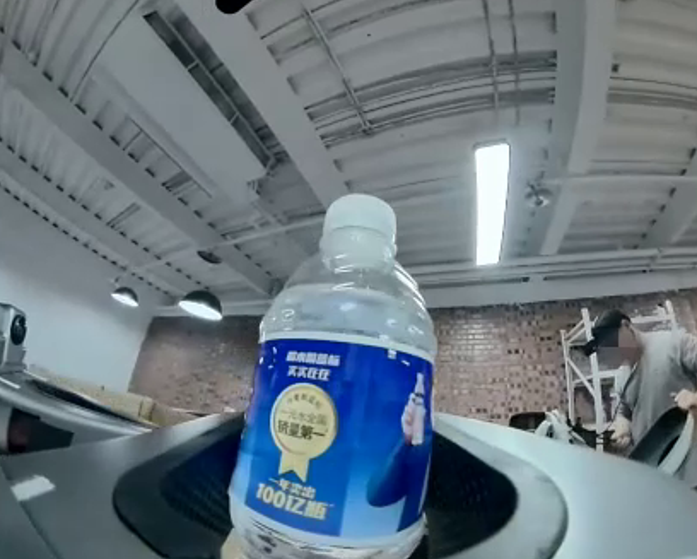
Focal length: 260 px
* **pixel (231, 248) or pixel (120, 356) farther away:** pixel (120, 356)
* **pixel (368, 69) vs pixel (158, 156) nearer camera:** pixel (368, 69)
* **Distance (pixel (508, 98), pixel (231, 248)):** 3.41 m
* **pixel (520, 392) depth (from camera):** 2.22 m
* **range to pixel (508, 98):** 1.40 m
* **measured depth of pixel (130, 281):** 4.70 m
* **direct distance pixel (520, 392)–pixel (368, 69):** 3.04 m
